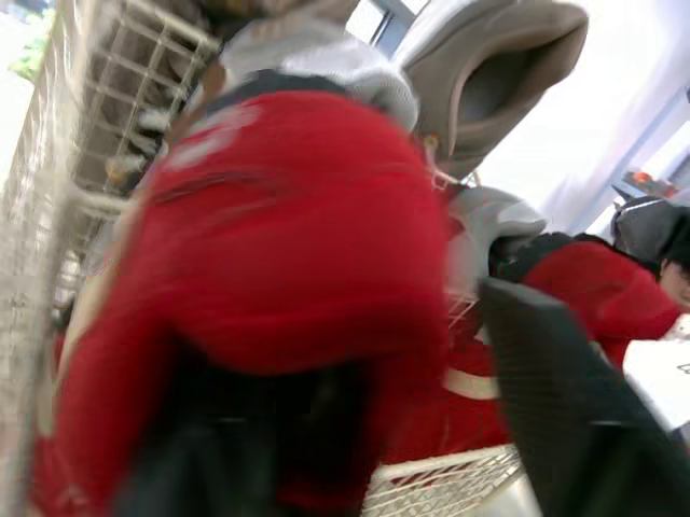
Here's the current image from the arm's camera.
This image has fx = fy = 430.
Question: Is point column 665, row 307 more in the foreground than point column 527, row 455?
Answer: nope

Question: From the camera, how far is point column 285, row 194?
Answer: around 2.5 inches

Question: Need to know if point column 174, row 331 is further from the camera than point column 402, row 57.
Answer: nope

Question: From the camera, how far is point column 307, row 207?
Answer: around 2.4 inches

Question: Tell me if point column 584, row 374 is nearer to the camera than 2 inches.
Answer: nope

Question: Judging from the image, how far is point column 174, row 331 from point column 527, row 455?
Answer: around 2.4 inches

